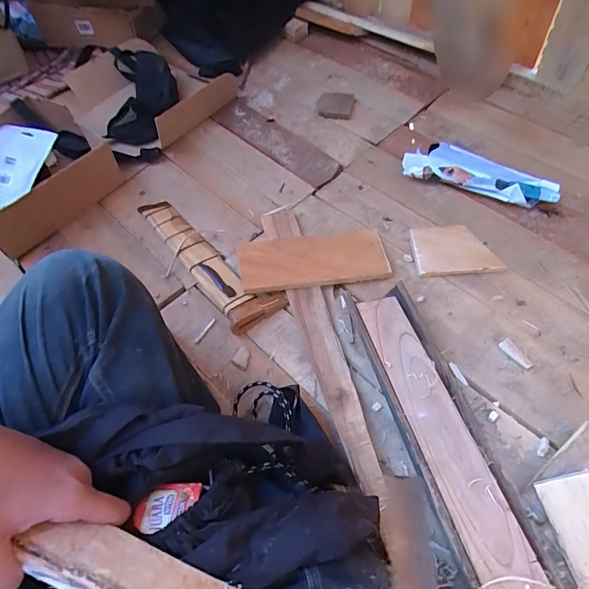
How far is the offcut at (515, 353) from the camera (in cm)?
56.7
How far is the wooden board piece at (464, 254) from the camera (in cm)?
66.7
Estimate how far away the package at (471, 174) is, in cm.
74.0
